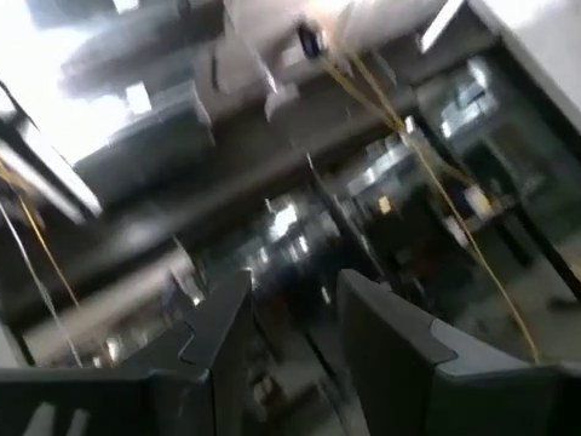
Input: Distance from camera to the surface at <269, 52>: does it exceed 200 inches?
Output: No.
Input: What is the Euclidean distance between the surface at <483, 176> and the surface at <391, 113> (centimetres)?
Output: 107.9
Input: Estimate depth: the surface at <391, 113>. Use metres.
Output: 4.023
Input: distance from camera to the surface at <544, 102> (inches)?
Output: 162.1
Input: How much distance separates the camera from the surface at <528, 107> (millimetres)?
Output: 4115
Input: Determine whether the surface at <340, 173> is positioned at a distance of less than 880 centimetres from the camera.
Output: Yes.
